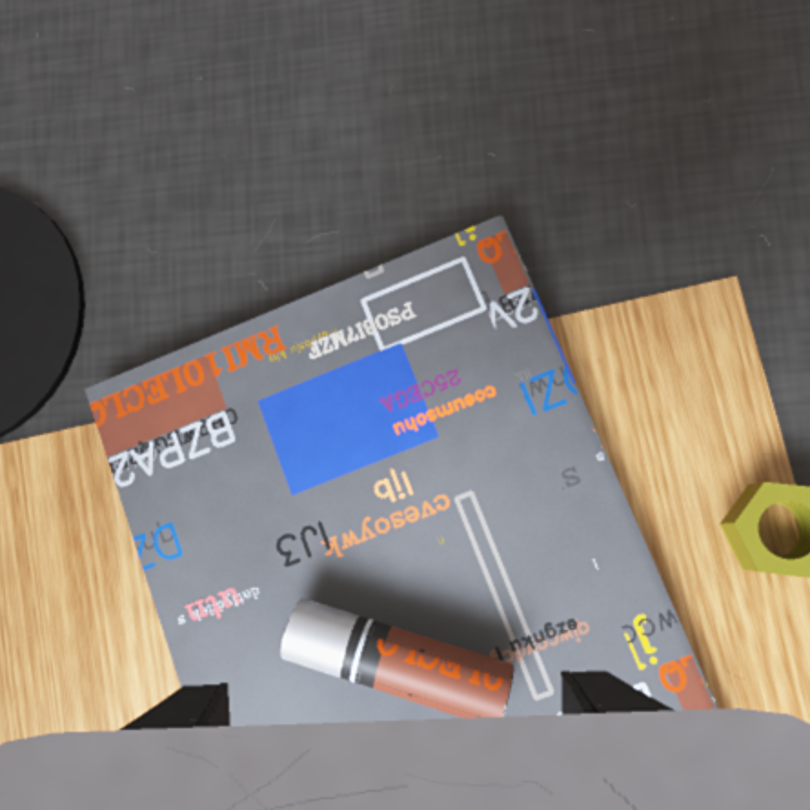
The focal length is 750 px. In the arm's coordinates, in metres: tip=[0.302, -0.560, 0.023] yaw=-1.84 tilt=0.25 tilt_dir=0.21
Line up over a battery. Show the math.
Battery: pixel (397, 661)
Spot straight below the gripper: (423, 641)
Error right in the picture: about -0.007 m
Error up in the picture: about -0.005 m
Picture right, in the arm's axes = (cos(yaw), sin(yaw)) = (cos(-1.84), sin(-1.84)) = (-0.266, -0.964)
Picture up, in the arm's axes = (-sin(yaw), cos(yaw)) = (0.964, -0.266)
Move = error right * picture right + error up * picture up = -0.007 * (-0.266, -0.964) + (-0.005) * (0.964, -0.266) = (-0.003, 0.008) m
New position = tip + move = (0.302, -0.560) + (-0.003, 0.008) = (0.299, -0.552) m
Length of the move = sqrt((-0.003)^2 + 0.008^2) = 0.009 m
Already lined up (within 0.02 m)? 0.009 < 0.02, so yes
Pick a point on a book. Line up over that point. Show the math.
Book: pixel (388, 492)
Spot straight below the gripper: (423, 641)
Error right in the picture: about -0.010 m
Error up in the picture: about 0.043 m
Picture right, in the arm's axes = (cos(yaw), sin(yaw)) = (cos(-1.84), sin(-1.84)) = (-0.266, -0.964)
Picture up, in the arm's axes = (-sin(yaw), cos(yaw)) = (0.964, -0.266)
Move = error right * picture right + error up * picture up = -0.010 * (-0.266, -0.964) + 0.043 * (0.964, -0.266) = (0.044, -0.002) m
New position = tip + move = (0.302, -0.560) + (0.044, -0.002) = (0.346, -0.562) m
Length of the move = sqrt(0.044^2 + (-0.002)^2) = 0.044 m
Already lined up (within 0.02 m)? 0.044 >= 0.02, so no
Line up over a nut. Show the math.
Nut: pixel (807, 516)
Spot straight below the gripper: (423, 641)
Error right in the picture: about 0.112 m
Error up in the picture: about 0.031 m
Picture right, in the arm's axes = (cos(yaw), sin(yaw)) = (cos(-1.84), sin(-1.84)) = (-0.266, -0.964)
Picture up, in the arm's axes = (-sin(yaw), cos(yaw)) = (0.964, -0.266)
Move = error right * picture right + error up * picture up = 0.112 * (-0.266, -0.964) + 0.031 * (0.964, -0.266) = (0.000, -0.116) m
New position = tip + move = (0.302, -0.560) + (0.000, -0.116) = (0.302, -0.676) m
Length of the move = sqrt(0.000^2 + (-0.116)^2) = 0.116 m
Already lined up (within 0.02 m)? 0.116 >= 0.02, so no
